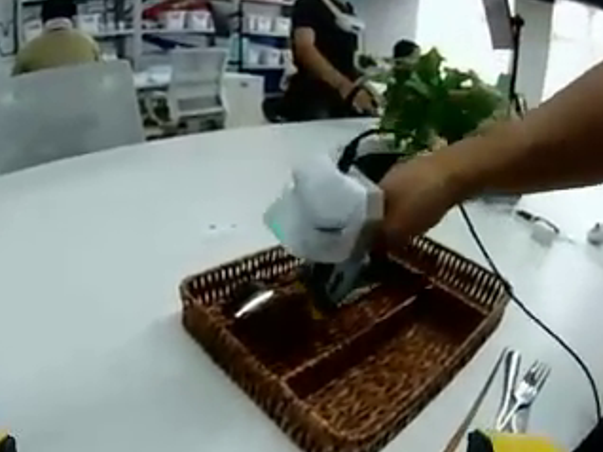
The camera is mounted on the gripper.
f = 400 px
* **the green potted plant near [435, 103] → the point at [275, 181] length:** 0.405 m
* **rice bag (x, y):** Not visible
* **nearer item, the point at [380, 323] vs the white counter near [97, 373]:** The white counter near [97, 373]
